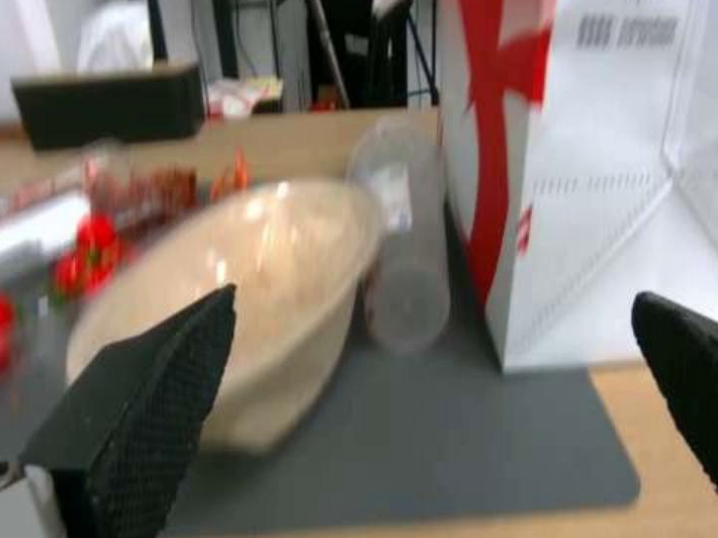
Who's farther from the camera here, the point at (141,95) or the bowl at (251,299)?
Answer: point at (141,95)
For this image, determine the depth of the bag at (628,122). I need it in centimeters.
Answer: 24.7
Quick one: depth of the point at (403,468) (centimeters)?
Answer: 26.2
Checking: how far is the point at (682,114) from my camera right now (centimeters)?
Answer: 24.9
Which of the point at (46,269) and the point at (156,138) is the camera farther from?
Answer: point at (156,138)
